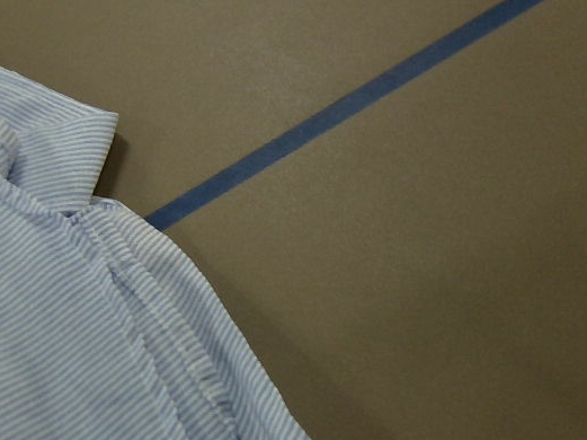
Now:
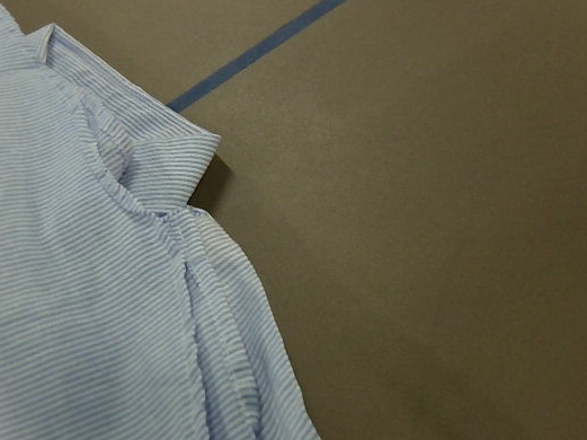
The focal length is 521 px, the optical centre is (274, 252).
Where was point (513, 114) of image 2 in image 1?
out of view
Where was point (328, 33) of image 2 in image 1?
[406, 125]
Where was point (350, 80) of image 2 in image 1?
[436, 204]
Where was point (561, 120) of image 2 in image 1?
out of view
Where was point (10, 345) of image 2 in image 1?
out of view
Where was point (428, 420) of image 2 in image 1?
out of view
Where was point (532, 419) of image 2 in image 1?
out of view
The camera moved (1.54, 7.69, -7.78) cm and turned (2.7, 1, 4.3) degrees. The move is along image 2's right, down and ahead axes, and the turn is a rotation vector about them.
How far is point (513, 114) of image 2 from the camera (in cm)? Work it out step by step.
In image 1: out of view, so can't triangulate
Estimated depth ≈ 24.6 cm
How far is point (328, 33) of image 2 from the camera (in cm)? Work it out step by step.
In image 1: (406, 125)
Lens distortion: small
Corrected for the turn = (406, 125) rotated by (-2.7, -1, -4.3) degrees = (386, 142)
Disparity in y = 142 − 33 = 109 px
Pixels from centre = 142 − 252 = -110 px
Depth = (focal length × move down − pixels from centre × move ahead) ÷ disparity = (521 × 7.69 − (-110) × (-7.78)) ÷ 109 = (4006.49 − 855.8) ÷ 109 = 3150.69 ÷ 109 = 28.9 cm
